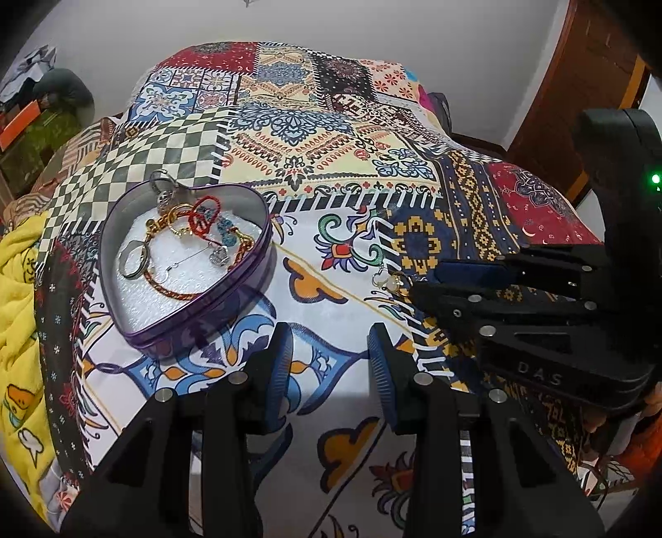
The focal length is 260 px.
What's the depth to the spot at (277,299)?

13.3 centimeters.

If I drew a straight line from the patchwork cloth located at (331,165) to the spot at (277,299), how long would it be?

10.2 centimeters.

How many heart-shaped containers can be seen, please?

There is one heart-shaped container.

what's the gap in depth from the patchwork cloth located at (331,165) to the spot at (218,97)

21.2 centimeters.

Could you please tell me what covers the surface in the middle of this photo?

A colorful patchwork-patterned cloth

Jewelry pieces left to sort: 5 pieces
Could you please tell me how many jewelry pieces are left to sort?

5 pieces

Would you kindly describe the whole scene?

A purple heart-shaped container holding assorted jewelry sits on a colorful patchwork-patterned cloth in a room. Black gripper jaws reach in from the bottom edge, and another black gripper marked DAS is at the right. A pale wall and a brown wooden door are in the background.

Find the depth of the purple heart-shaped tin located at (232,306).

11.7 centimeters.

